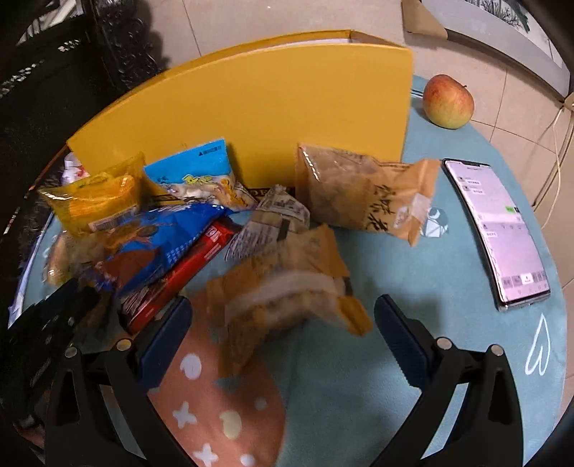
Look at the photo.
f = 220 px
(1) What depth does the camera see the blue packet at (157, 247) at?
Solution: The depth is 120 mm.
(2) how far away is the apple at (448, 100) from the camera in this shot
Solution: Roughly 181 mm.
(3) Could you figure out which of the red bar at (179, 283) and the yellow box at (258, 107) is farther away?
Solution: I'd go with the red bar.
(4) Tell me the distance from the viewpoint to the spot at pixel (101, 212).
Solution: It's about 139 mm away.
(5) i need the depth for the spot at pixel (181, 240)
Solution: I'd estimate 133 mm.
